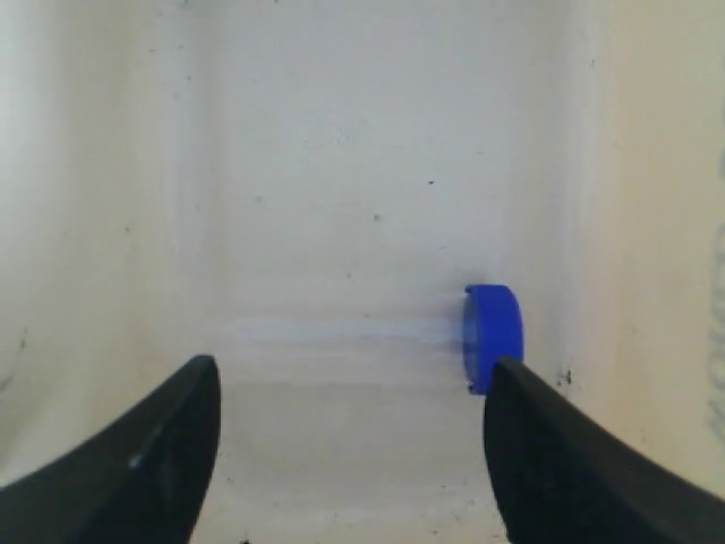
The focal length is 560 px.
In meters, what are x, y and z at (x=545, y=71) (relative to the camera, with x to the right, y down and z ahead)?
(0.059, -0.056, 0.179)

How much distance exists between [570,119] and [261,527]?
6.78 inches

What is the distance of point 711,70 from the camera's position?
0.178 meters

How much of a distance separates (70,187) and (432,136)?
116mm

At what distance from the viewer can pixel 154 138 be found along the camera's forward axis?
18.1cm

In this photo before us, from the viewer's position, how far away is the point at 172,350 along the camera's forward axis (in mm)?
189

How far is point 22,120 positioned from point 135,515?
0.142 metres

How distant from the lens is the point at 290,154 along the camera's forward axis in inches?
7.19

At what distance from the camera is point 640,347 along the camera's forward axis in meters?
0.187

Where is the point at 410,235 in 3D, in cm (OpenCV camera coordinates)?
(1.7, -0.5, 18.5)

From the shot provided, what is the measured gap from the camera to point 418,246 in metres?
0.185

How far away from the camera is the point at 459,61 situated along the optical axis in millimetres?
179

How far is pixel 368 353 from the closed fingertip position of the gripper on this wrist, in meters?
0.070

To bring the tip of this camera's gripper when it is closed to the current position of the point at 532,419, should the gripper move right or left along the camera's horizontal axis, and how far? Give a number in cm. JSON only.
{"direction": "right", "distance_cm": 2.9}

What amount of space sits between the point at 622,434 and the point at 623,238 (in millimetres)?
66

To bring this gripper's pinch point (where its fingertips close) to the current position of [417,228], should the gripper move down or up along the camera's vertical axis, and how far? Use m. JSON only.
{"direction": "up", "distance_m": 0.039}

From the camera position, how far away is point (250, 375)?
0.624 ft

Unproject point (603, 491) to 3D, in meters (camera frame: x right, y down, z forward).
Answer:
(0.031, 0.031, 0.071)

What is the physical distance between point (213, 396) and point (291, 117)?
0.103 m

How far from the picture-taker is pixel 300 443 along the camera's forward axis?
19.3cm

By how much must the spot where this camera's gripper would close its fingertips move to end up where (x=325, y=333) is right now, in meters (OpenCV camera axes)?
(-0.011, -0.003, 0.068)

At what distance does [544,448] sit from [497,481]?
2.6 cm
